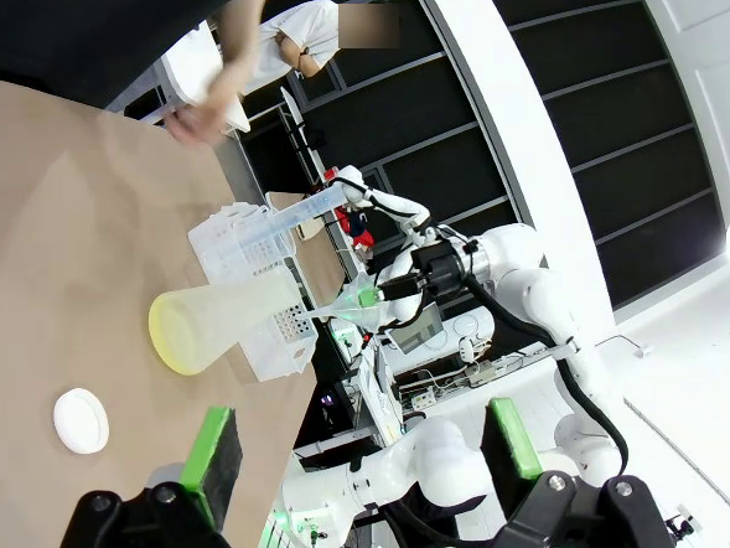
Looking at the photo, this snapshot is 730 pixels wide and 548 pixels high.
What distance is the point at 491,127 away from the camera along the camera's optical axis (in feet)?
12.184

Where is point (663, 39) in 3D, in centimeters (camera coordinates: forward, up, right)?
(334.7, 238.5, 298.3)

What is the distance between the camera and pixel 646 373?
3.169m

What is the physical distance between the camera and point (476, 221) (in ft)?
13.282

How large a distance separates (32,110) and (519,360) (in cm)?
461.7

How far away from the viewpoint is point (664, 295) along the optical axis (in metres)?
3.903

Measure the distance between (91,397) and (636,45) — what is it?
485.8 centimetres

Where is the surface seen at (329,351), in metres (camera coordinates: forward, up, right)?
(1.915, -0.334, -0.156)

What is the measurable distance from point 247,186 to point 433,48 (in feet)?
7.121

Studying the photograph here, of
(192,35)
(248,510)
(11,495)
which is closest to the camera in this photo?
(11,495)

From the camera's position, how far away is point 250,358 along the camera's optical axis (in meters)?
0.688

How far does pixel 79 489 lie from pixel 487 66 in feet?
13.241

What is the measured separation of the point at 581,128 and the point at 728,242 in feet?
5.882

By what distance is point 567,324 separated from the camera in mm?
683

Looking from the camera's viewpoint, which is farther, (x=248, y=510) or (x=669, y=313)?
(x=669, y=313)

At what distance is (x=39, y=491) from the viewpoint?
0.223 metres

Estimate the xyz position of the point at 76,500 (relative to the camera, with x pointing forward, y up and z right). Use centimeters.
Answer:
(25.2, -16.5, -21.4)

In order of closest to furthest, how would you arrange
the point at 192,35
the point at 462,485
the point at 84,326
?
the point at 84,326 < the point at 462,485 < the point at 192,35

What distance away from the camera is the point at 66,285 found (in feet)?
1.133

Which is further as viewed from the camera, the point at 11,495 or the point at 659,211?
the point at 659,211

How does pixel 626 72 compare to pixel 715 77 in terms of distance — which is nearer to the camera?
pixel 715 77

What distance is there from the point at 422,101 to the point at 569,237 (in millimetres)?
1824

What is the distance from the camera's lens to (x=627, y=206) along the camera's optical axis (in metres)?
3.815
